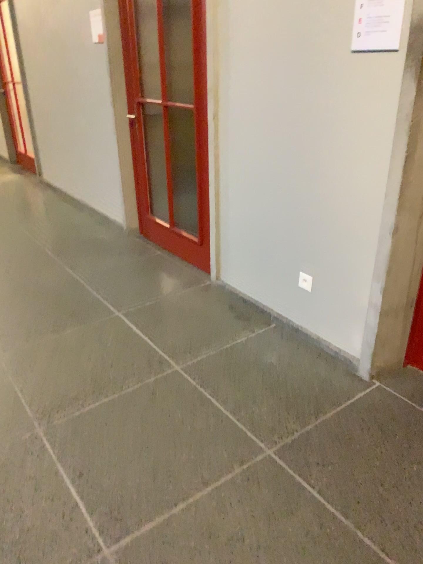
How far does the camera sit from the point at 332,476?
172cm

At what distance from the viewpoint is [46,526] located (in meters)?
1.56

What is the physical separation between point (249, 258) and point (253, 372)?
2.45ft

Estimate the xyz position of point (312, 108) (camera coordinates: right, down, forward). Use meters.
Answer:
(0.46, -0.75, 2.08)

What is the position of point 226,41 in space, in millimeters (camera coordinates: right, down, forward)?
(85, -1212, 2416)

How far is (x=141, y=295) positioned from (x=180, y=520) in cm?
167

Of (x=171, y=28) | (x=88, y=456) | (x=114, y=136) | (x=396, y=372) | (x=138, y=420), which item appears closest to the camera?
(x=88, y=456)

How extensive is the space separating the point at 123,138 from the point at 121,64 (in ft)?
1.76

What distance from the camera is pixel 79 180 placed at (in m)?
4.80

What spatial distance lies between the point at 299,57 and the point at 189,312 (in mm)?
1511

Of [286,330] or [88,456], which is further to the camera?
[286,330]

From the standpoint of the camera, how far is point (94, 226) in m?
4.29

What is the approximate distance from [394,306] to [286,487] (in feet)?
2.97

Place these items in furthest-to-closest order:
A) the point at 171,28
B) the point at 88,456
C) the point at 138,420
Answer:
the point at 171,28 > the point at 138,420 > the point at 88,456

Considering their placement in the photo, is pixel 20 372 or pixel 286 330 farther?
pixel 286 330

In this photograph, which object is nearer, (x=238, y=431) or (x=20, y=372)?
(x=238, y=431)

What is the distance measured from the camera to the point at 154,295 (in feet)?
9.97

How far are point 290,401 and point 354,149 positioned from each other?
1.13 metres

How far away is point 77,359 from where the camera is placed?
2418 mm

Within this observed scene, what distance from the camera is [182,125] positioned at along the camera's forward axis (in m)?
3.89

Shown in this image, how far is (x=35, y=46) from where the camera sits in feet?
15.6

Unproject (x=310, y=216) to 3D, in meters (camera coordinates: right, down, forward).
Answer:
(0.49, -0.29, 2.27)

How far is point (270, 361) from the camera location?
2.38m
